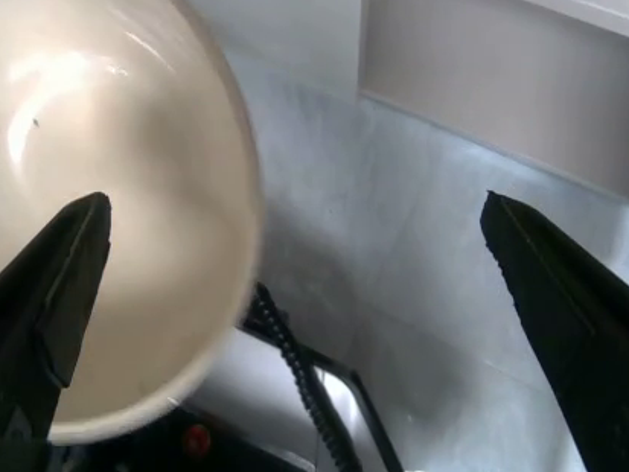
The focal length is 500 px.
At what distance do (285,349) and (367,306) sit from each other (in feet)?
0.890

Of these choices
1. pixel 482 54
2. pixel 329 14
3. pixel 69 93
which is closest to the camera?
pixel 69 93

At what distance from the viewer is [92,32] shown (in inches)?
6.90

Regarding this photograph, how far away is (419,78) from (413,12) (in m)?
0.085

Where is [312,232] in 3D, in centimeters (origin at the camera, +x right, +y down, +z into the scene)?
(-0.4, -0.6, 74.5)

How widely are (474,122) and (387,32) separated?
0.157 meters

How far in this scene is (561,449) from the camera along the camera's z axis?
720 mm

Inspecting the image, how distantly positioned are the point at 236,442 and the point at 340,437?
12.8 cm

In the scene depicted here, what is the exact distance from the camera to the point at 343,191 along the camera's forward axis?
2.445 ft

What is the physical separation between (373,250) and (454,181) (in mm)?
152

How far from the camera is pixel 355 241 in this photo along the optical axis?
0.742 metres

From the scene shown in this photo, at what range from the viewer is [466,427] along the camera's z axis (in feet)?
2.382

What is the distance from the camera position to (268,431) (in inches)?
20.79

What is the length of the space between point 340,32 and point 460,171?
1.155 ft

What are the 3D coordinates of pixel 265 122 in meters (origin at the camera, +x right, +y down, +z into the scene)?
(-0.076, -0.174, 0.754)

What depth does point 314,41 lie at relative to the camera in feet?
1.645

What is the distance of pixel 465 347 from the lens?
729mm

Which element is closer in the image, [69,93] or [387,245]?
[69,93]

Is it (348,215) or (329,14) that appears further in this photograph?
(348,215)

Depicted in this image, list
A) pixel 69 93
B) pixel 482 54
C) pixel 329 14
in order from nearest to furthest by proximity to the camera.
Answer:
pixel 69 93 < pixel 329 14 < pixel 482 54

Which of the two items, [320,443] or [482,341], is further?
[482,341]

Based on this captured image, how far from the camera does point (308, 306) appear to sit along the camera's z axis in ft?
2.431

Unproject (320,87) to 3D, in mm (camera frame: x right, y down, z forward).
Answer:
(7, -192, 641)
